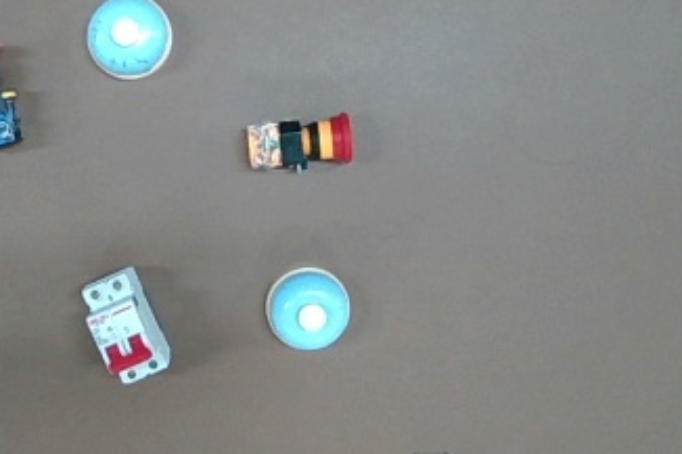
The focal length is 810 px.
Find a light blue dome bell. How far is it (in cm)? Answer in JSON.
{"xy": [126, 28], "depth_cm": 58.8}
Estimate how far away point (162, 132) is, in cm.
62.7
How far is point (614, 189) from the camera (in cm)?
62.3
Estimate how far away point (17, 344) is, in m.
0.64
